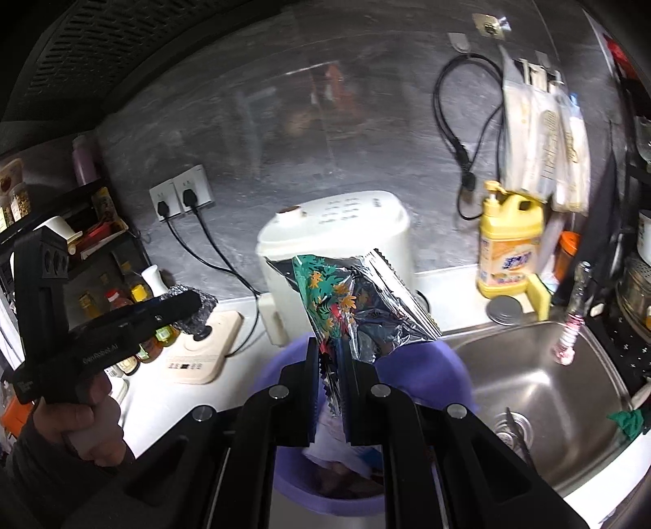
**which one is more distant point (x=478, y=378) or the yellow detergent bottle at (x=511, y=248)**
yellow detergent bottle at (x=511, y=248)

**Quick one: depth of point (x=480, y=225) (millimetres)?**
422

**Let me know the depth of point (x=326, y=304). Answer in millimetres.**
124

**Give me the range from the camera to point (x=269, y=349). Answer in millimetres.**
504

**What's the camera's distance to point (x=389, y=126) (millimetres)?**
381

